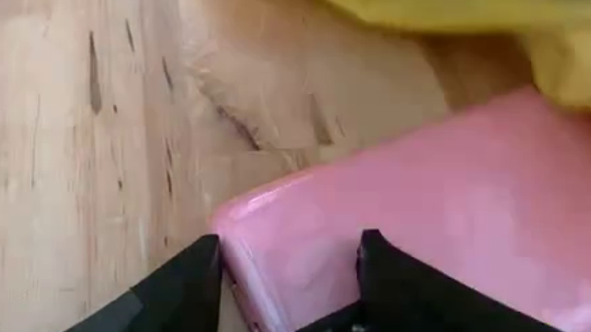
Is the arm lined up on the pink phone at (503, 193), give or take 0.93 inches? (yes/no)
No.
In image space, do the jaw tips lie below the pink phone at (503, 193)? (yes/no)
Yes.
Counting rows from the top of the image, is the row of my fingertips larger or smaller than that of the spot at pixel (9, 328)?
Smaller.
